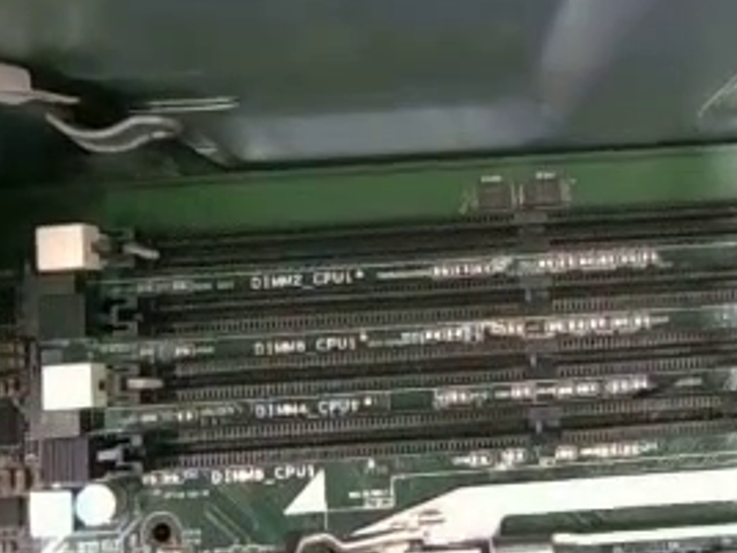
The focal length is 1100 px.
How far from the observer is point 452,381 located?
173 mm

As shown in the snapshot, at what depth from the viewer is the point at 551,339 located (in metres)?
0.173

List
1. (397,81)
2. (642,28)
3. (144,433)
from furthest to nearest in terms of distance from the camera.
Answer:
1. (144,433)
2. (397,81)
3. (642,28)

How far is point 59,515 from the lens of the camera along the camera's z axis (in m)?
0.173

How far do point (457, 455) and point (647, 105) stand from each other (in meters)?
0.061

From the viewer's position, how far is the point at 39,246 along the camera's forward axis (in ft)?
0.527

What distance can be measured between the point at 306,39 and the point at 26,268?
0.233 ft

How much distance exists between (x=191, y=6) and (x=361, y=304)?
0.066 metres

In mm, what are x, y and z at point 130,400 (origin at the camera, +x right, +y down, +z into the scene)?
(-34, 18, 161)

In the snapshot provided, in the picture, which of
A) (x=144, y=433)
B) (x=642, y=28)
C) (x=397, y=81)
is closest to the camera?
(x=642, y=28)

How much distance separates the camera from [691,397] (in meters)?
0.172

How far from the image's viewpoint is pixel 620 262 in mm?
174

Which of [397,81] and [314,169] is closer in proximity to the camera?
[397,81]

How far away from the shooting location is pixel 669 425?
171 millimetres

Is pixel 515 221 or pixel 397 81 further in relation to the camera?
pixel 515 221

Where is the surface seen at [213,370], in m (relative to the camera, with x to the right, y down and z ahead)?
(-0.024, 0.015, 0.173)

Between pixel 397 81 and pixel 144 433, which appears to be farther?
pixel 144 433

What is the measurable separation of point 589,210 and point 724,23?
0.052 metres

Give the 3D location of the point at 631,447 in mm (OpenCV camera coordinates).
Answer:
(42, 27, 171)

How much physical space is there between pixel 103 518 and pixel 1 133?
0.058 m

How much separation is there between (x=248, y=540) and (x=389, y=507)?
0.88 inches

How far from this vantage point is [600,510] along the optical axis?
170 mm

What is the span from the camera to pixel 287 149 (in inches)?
7.01
